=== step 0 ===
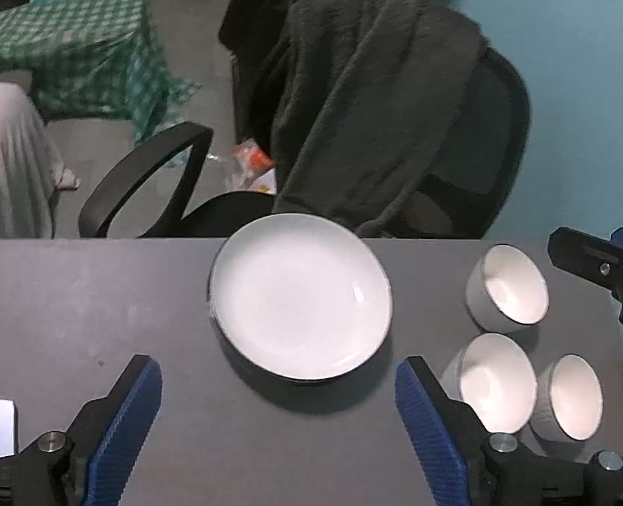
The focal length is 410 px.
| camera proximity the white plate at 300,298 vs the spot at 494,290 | The white plate at 300,298. |
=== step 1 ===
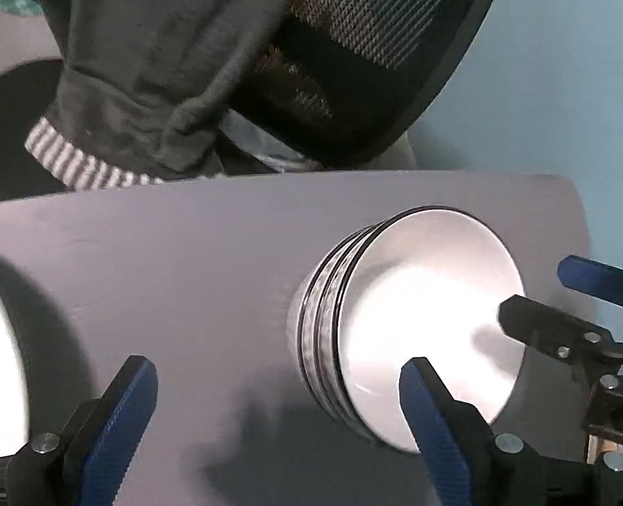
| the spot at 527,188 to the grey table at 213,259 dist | 29.5 centimeters. |
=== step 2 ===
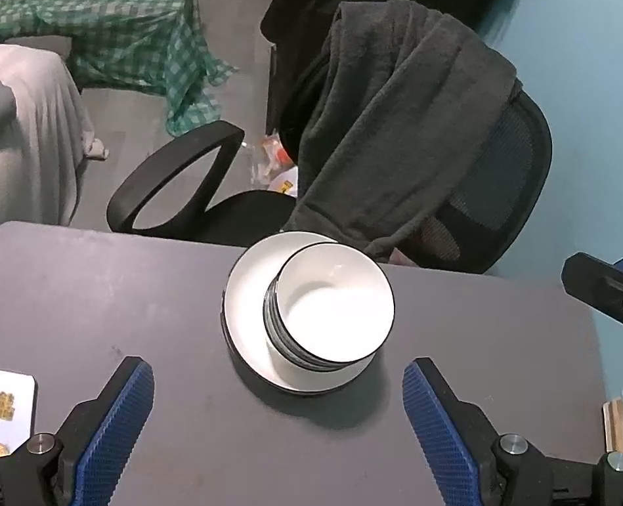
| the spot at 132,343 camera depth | 36.9 centimeters. |
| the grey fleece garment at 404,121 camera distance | 56.5 centimeters. |
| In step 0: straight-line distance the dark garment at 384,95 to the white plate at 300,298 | 32.8 centimeters. |
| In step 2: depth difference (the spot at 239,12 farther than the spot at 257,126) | 35.9 centimeters. |
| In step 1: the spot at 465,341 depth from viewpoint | 22.7 centimeters. |
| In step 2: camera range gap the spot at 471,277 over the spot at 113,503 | 25.1 centimeters. |
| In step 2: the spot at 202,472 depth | 33.4 centimeters. |
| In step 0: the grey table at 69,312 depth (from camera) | 32.9 centimeters. |
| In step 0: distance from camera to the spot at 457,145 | 56.6 centimeters. |
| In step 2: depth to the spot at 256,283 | 40.0 centimeters. |
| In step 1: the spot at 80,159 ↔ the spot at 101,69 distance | 10.1 centimeters. |
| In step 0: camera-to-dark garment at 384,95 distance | 54.2 centimeters. |
